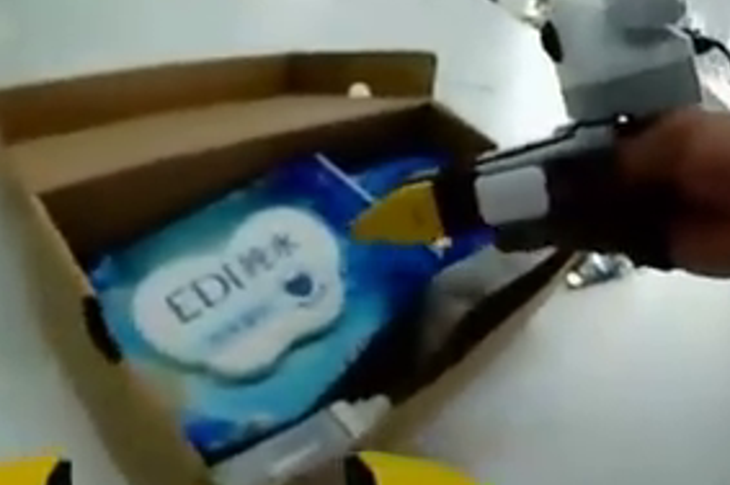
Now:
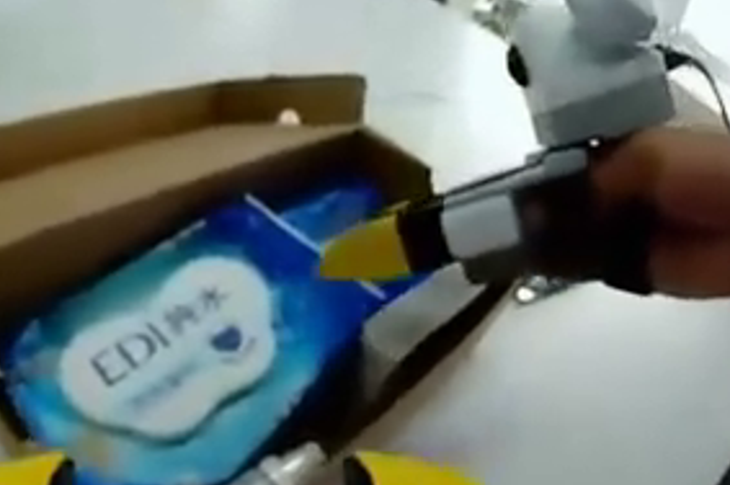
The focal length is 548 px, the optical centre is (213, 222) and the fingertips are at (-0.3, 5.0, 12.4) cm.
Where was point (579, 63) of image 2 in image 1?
[610, 42]
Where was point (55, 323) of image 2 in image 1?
[129, 261]
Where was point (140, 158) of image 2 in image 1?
[219, 115]
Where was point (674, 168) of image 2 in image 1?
[699, 151]
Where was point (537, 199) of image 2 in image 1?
[566, 172]
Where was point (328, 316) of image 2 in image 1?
[392, 271]
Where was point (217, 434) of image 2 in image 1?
[289, 375]
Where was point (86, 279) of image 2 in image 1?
[161, 221]
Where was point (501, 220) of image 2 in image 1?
[532, 190]
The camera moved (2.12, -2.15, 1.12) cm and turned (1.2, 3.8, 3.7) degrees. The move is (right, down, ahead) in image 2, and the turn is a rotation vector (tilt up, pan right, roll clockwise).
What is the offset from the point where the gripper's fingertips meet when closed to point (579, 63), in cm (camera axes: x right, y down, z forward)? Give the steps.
In image 1: (610, 42)
Lens distortion: too large to triangulate
Depth by eye ~ 16.8 cm
Right of the camera ~ 13.9 cm
Down from the camera ~ -6.1 cm
Offset = (right, down, depth) - fingertips = (13.9, -6.1, 16.8) - (-0.3, 5.0, 12.4) = (14.2, -11.1, 4.4) cm
Would closing now pinch that exact spot? no
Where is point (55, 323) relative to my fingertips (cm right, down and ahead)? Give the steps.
In image 1: (129, 261)
Lens distortion: too large to triangulate
Depth by eye ~ 25.5 cm
Right of the camera ~ -7.7 cm
Down from the camera ~ 4.9 cm
Offset = (right, down, depth) - fingertips = (-7.7, 4.9, 25.5) - (-0.3, 5.0, 12.4) = (-7.4, -0.1, 13.1) cm
Would closing now pinch that exact spot? no
